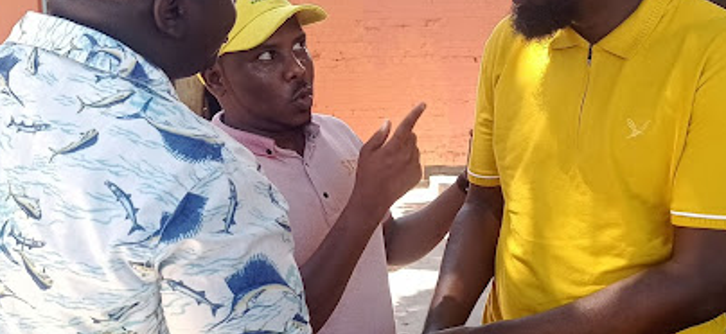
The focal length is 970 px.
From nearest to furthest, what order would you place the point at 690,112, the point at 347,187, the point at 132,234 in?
the point at 132,234 → the point at 690,112 → the point at 347,187

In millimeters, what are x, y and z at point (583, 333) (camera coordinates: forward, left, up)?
(1742, -399, -301)

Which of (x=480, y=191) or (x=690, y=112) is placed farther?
(x=480, y=191)

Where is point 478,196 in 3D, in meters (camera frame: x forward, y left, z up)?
(2.20, -0.26, -0.07)

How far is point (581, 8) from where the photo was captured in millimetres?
1865

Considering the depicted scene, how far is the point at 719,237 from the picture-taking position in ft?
5.44

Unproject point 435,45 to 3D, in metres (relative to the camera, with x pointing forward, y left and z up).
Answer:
(10.49, -0.79, 1.32)

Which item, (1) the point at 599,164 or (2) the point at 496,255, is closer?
(1) the point at 599,164

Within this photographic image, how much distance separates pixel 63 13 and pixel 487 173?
1146 millimetres

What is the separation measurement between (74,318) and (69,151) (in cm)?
19

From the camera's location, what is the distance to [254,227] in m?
1.14

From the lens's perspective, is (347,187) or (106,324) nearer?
(106,324)

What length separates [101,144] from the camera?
110 centimetres

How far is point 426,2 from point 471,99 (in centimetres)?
116

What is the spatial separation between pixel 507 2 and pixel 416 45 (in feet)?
3.87

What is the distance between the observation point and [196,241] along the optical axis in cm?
110

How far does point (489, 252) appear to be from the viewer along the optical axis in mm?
2197

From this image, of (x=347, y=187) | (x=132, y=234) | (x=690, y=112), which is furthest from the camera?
(x=347, y=187)

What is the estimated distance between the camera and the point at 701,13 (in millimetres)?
1775

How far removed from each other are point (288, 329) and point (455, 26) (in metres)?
9.50

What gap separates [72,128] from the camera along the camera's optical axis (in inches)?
43.9

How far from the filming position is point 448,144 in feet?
34.9

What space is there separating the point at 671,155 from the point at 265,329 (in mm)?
920
